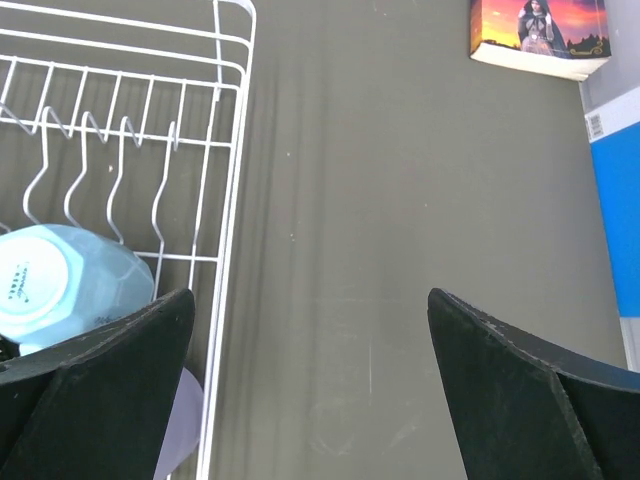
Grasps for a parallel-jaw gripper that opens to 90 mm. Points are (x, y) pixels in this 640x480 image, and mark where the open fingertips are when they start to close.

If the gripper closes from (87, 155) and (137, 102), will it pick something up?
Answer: Yes

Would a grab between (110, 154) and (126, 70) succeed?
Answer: Yes

